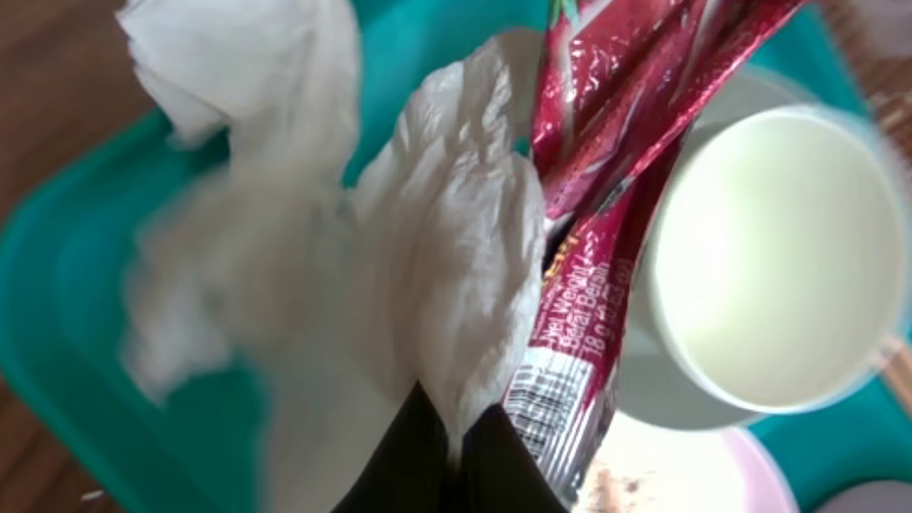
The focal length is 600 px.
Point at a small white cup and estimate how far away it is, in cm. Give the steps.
Position in the image: (781, 264)
Edges: (759, 412), (803, 105)
Size in pixels = √((803 − 759)² + (412 − 105)²) = 310 px
Actual size ≈ 7.7 cm
Distance = focal length × actual size ÷ size in pixels = 600 × 7.7 ÷ 310 = 14.9 cm
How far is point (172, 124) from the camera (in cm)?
19.0
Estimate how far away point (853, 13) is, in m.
0.253
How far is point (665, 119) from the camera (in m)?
0.107
